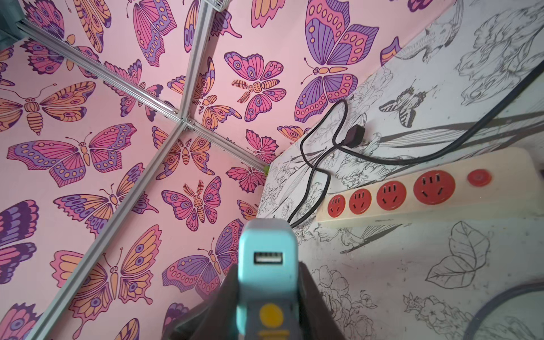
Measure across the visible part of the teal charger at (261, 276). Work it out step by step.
Real span ≈ 2.5 cm
Edges: (238, 276), (297, 276)
Apparent span = 297 − 238 = 59 px
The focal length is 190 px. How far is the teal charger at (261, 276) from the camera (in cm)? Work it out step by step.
Depth = focal length × real span ÷ apparent span = 190 × 2.5 ÷ 59 = 8.1 cm
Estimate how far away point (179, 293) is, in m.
0.571
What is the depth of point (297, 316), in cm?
6.9
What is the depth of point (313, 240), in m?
0.370
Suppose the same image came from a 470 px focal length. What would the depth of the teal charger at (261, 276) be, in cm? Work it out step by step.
Depth = focal length × real span ÷ apparent span = 470 × 2.5 ÷ 59 = 19.9 cm
